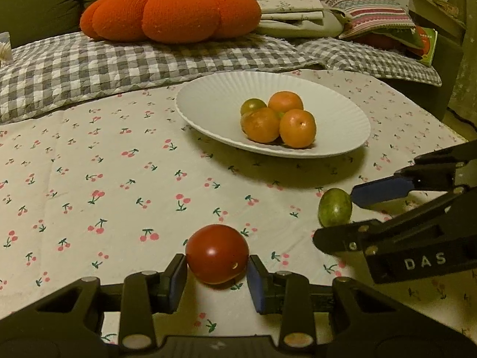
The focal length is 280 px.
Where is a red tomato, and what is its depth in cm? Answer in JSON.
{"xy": [217, 259], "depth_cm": 14.2}
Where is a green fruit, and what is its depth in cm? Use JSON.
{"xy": [334, 206], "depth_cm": 19.0}
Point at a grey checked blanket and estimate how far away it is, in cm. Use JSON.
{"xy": [73, 70], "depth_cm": 34.8}
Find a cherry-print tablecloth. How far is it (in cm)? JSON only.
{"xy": [73, 184], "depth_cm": 23.1}
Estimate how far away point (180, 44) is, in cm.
42.4
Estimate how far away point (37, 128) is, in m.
0.31
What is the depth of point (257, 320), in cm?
14.7
